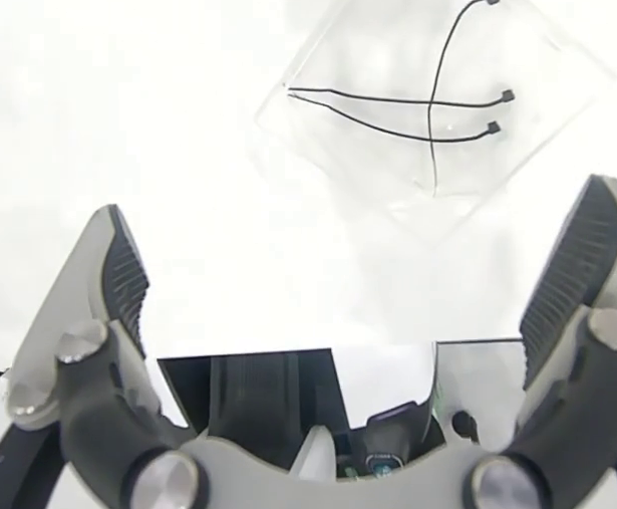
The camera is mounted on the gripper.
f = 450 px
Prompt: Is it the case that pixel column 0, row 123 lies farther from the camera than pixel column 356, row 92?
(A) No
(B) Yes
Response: (B)

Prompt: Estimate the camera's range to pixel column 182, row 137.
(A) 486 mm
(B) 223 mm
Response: (B)

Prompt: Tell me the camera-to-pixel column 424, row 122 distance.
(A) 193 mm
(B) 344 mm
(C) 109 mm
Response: (A)

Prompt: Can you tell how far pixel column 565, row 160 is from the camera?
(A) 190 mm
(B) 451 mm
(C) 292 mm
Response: (A)

